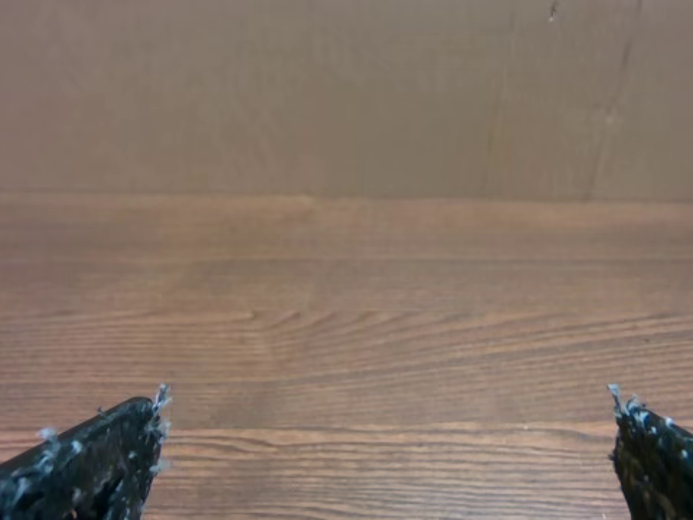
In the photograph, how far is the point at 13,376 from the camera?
35.1 cm

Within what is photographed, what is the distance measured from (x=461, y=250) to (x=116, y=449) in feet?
1.457

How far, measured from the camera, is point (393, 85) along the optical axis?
55.0 cm

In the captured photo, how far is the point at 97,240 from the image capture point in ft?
1.722

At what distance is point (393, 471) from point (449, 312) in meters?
0.164

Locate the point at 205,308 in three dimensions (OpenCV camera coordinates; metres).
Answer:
(-0.119, 0.041, 0.415)

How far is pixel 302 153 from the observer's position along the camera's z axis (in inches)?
23.61

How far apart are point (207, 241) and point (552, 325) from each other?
0.358m

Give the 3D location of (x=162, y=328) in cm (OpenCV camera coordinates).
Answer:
(-14.6, 5.5, 39.2)

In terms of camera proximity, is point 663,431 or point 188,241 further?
point 188,241

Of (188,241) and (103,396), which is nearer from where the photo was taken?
(103,396)

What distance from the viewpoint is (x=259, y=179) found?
0.620 m

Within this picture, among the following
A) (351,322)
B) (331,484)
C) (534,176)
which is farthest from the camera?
(534,176)

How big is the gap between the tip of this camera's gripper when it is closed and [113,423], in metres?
0.050

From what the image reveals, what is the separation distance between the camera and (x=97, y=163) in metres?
0.621

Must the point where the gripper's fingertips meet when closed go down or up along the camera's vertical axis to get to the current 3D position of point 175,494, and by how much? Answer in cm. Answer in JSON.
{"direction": "down", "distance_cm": 9.5}

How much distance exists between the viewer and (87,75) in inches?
22.40

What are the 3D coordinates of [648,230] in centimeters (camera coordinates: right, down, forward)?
(36.5, -3.6, 53.0)

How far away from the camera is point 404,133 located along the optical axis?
0.578 metres

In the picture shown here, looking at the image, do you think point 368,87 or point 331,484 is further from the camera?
point 368,87

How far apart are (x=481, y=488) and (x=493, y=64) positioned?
1.508ft

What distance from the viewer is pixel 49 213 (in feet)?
1.915

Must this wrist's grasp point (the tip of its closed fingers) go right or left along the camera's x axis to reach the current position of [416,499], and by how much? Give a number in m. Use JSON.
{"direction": "right", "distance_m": 0.030}

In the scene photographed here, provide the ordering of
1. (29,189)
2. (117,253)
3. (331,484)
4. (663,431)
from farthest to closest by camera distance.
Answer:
(29,189)
(117,253)
(331,484)
(663,431)

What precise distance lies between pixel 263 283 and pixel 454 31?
34.9 cm

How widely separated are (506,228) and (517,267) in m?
0.091

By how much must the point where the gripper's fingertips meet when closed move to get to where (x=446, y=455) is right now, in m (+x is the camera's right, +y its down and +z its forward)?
(0.052, 0.085, 0.184)
